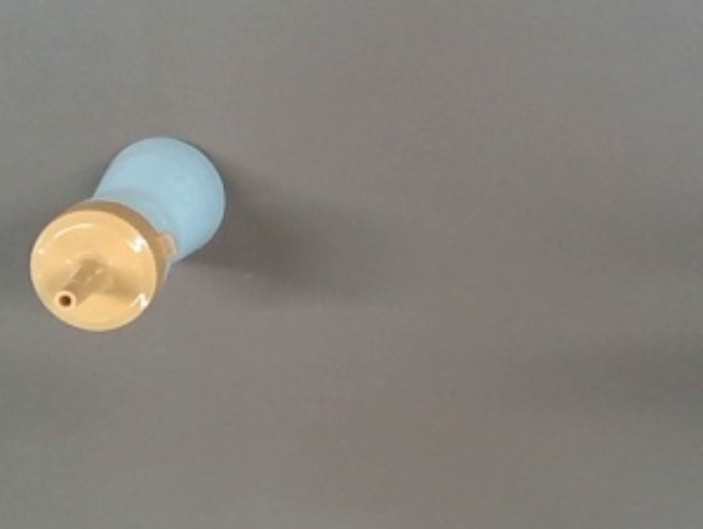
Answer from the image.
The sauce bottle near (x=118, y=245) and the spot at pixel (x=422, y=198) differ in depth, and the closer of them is the sauce bottle near (x=118, y=245).
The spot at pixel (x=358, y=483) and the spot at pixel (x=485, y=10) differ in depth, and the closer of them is the spot at pixel (x=485, y=10).
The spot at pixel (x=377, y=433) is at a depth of 567 mm.
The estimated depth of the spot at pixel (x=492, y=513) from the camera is 579 mm.
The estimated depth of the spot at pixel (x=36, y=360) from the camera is 563 mm.
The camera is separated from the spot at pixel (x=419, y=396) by 558 mm.
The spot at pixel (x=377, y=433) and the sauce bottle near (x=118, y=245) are 247 mm apart.
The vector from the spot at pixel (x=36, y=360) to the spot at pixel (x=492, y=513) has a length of 301 mm.
